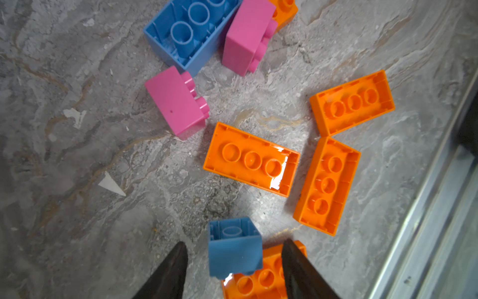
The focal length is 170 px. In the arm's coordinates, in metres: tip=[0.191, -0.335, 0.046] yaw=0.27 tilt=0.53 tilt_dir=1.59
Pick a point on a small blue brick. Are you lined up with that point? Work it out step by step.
Small blue brick: at (234, 255)
Spot straight below the gripper: (231, 248)
Offset right in the image ≈ 0.002 m
Offset up in the image ≈ -0.004 m
Image right, in the arm's axes = (cos(yaw), sin(yaw)) = (cos(0.27), sin(0.27)) = (0.964, 0.267)
Image up, in the arm's axes = (-sin(yaw), cos(yaw)) = (-0.267, 0.964)
Move = offset right × image right + offset up × image up = 0.002 × (0.964, 0.267) + (-0.004) × (-0.267, 0.964) = (0.003, -0.003) m
New position = tip + move = (0.191, -0.335) + (0.003, -0.003) = (0.194, -0.338) m
Distance to move = √(0.003² + (-0.003)²) = 0.004 m
Lined up (within 0.02 m)? 0.004 < 0.02, so yes
